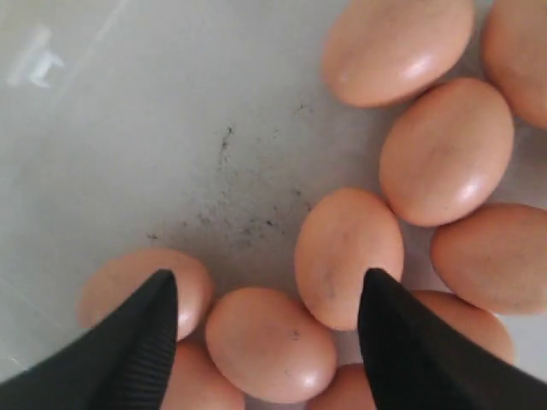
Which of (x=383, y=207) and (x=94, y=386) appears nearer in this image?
(x=94, y=386)

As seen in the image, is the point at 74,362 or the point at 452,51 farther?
the point at 452,51

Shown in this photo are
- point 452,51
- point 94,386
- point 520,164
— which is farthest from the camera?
point 520,164

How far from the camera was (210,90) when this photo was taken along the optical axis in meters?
0.204

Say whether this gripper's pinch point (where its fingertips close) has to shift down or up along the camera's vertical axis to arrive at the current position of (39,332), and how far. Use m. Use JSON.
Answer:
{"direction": "down", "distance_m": 0.047}

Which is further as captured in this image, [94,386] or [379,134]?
[379,134]

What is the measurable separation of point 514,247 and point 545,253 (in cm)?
1.1

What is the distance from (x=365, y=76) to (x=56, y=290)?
0.192 m

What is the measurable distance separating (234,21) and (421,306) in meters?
0.156

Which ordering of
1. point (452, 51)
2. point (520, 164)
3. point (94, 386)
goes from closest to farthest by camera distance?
point (94, 386) < point (452, 51) < point (520, 164)

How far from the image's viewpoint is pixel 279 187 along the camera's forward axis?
0.205 metres

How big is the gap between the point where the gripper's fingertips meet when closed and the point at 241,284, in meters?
0.097

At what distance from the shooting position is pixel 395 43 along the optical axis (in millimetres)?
147

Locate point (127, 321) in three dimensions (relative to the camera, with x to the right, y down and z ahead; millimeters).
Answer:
(-30, 27, 87)

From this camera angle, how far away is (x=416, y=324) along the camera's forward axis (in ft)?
0.286

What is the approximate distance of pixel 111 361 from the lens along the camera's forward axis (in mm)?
73

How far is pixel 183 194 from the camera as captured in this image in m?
0.212

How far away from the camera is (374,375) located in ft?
0.335

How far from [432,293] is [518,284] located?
1.29 inches

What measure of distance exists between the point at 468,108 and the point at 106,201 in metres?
0.173

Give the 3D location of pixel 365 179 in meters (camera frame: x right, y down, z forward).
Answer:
(0.044, -0.004, 0.198)

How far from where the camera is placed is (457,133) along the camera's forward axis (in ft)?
0.481

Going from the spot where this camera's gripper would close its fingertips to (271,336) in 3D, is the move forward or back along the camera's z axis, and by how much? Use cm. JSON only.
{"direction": "forward", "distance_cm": 4.6}

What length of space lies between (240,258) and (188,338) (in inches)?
1.77

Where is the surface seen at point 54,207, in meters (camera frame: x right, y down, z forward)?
(-0.114, 0.011, 0.223)

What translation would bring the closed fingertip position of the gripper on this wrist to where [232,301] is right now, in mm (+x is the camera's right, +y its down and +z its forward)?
(-16, 15, 54)

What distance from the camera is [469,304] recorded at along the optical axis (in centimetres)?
16.6
